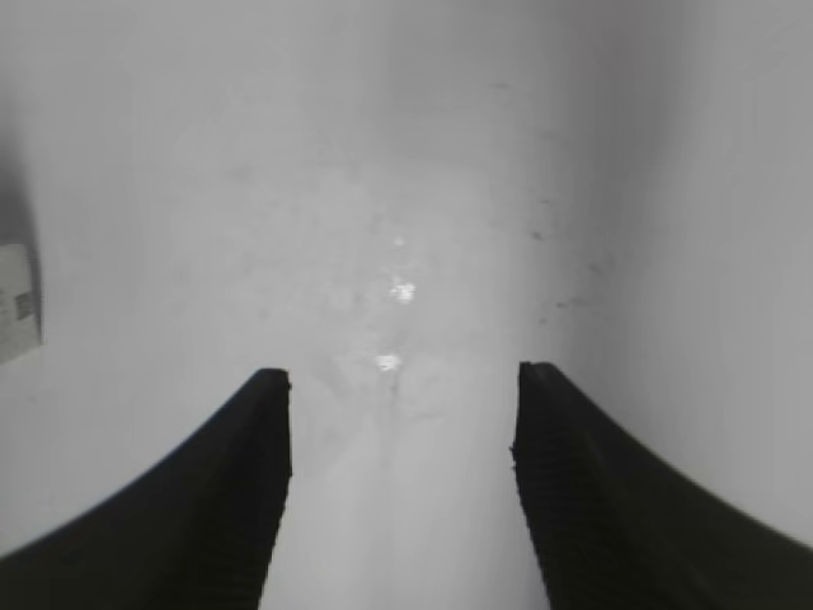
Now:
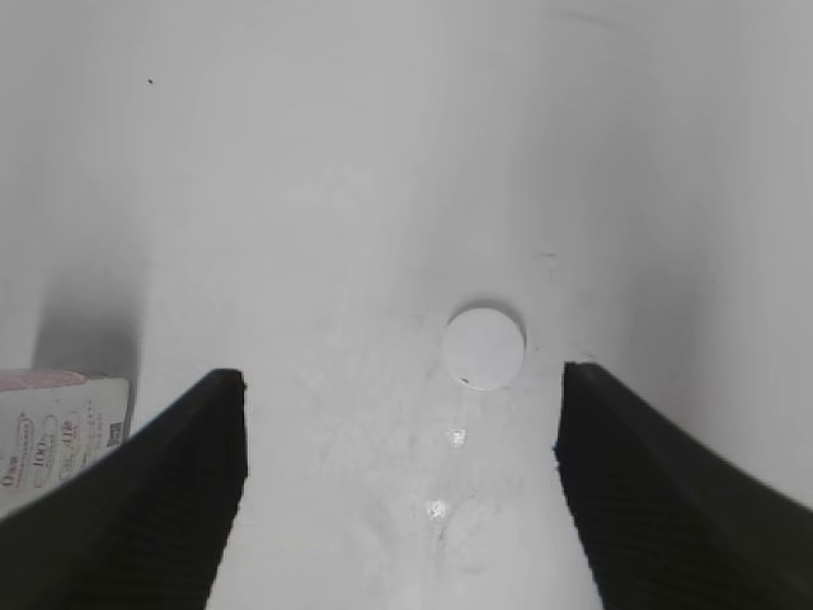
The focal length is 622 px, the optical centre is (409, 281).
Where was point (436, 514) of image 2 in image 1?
[387, 367]
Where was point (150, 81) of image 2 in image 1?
out of view
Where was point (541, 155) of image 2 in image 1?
out of view
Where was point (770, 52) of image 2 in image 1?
out of view
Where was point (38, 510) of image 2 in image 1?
on the gripper
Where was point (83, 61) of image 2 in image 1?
out of view
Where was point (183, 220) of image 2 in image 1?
[48, 47]
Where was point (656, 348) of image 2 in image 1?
[622, 192]
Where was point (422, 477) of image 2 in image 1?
[370, 333]
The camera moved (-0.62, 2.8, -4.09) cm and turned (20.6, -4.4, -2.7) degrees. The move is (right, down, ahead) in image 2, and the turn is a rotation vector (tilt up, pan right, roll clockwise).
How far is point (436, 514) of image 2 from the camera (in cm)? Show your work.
Same point in image 1: (387, 367)
Lens distortion: small
With the camera's turn undone = (387, 367) rotated by (-20.6, 4.4, 2.7) degrees = (425, 618)
Shift in y = 618 - 514 = 104 px
Pixels from centre = 618 - 281 = 337 px
Depth = (focal length · move down - pixels from centre · move ahead) / shift = (622 · 2.8 - 337 · (-4.09)) / 104 = (1741.6 - (-1378.33)) / 104 = 3119.93 / 104 = 30.0 cm
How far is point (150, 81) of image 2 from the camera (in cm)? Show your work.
Same point in image 1: out of view, so can't triangulate
Depth by eye ≈ 33.6 cm
